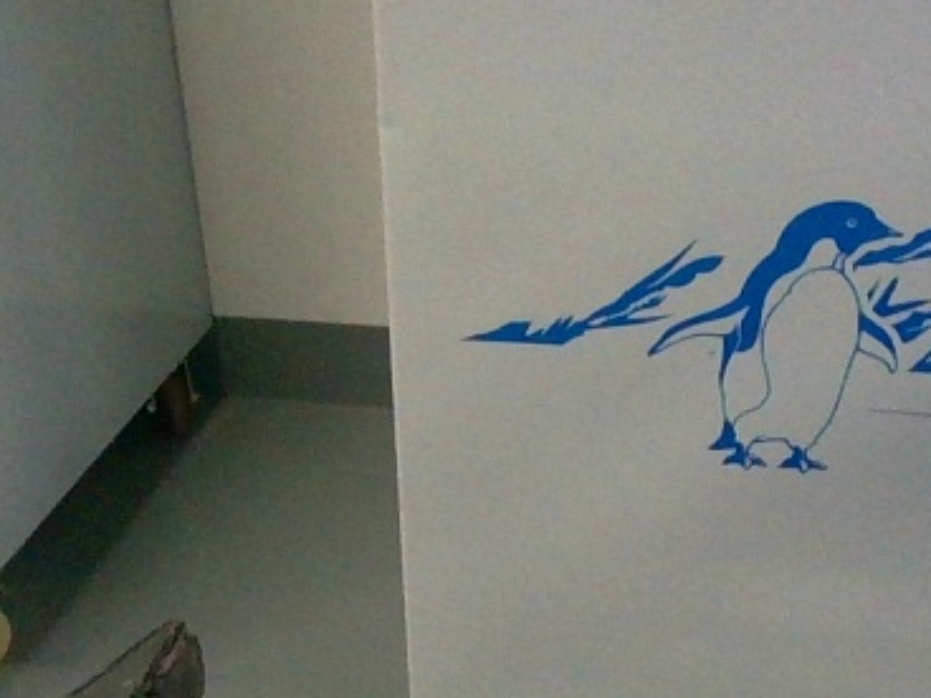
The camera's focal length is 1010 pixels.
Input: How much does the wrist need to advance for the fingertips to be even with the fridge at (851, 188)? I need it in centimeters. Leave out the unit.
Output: 30.9
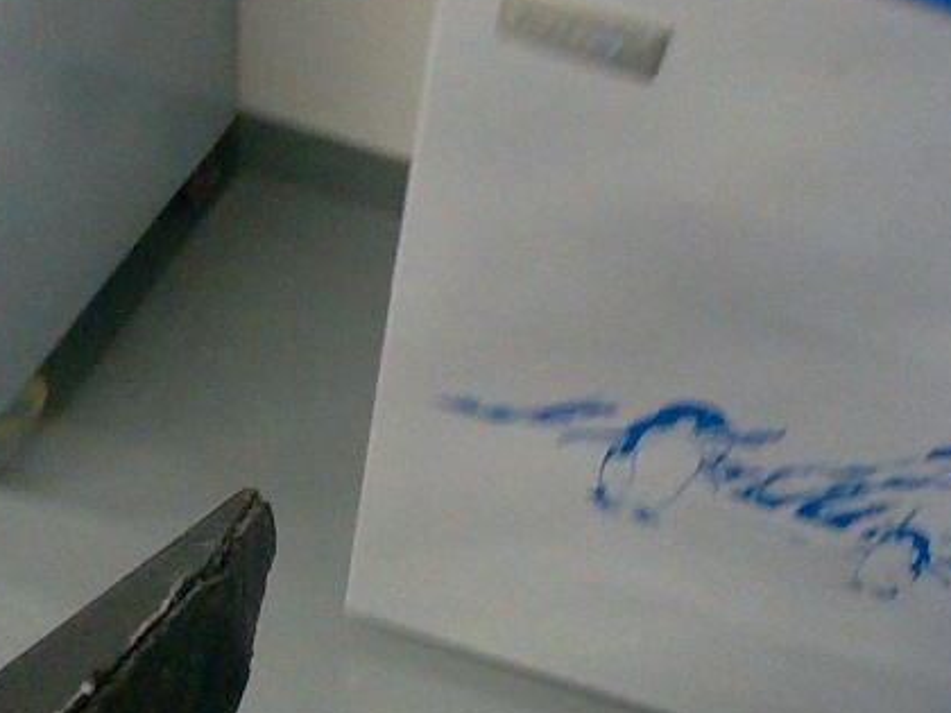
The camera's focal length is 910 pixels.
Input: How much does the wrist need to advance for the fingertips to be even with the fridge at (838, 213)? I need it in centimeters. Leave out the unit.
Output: 26.2
